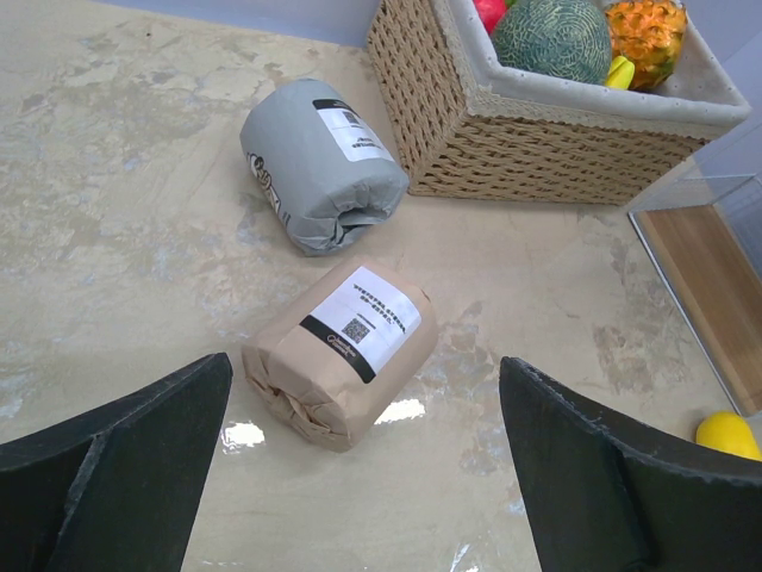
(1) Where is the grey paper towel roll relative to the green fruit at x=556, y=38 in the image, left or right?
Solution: left
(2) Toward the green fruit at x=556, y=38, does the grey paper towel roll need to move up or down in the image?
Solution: up
